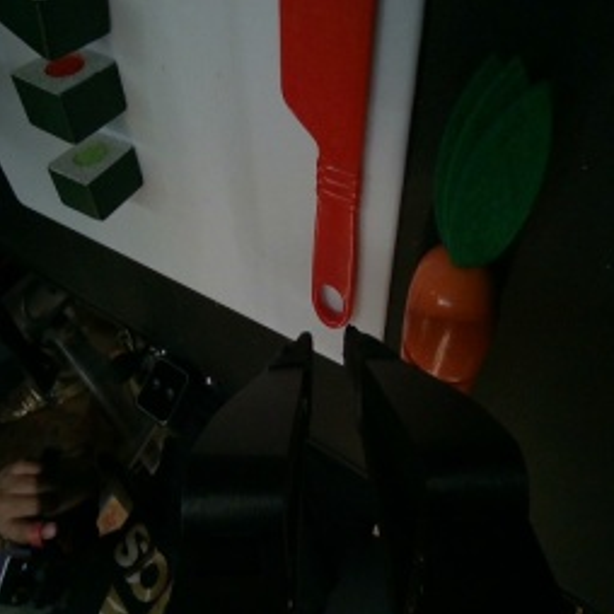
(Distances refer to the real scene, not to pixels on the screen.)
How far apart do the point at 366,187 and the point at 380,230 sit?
0.066ft

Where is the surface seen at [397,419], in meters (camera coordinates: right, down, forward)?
(0.021, 0.019, 0.085)

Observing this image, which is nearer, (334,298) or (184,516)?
(184,516)

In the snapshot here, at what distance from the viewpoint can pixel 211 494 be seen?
0.07m

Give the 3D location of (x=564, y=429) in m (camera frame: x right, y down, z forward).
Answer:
(0.131, 0.047, 0.190)

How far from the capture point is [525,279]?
0.16 meters

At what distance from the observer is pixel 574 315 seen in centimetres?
16.1

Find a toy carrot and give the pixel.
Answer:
[441,313]

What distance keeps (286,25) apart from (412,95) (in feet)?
0.19

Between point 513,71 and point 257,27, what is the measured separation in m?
0.12

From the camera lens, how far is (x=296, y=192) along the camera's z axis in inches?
8.46

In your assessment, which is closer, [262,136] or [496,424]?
[496,424]

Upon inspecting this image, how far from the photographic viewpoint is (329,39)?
15.4cm

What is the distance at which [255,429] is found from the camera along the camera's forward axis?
0.271 ft

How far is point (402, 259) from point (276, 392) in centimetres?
12.0

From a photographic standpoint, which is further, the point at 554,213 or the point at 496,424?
the point at 554,213

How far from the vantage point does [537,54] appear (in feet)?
0.41

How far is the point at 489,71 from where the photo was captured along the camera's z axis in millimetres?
133
